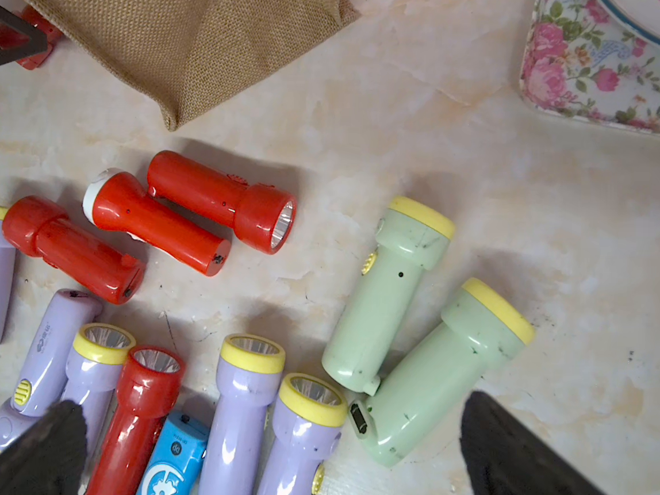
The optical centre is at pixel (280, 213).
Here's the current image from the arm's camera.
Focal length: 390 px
> how far is the red flashlight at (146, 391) from the camera along each axis (x right, y down, z forward)? give three numbers in cm.
-8.9, 12.6, 27.2
